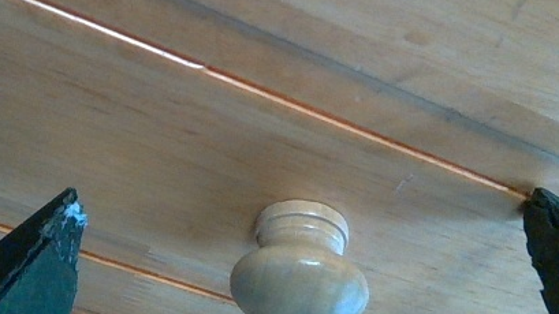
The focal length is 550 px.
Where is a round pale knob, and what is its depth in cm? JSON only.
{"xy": [295, 287], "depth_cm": 9.7}
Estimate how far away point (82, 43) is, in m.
0.087
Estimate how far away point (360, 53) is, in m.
0.083
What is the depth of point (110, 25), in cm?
8.4
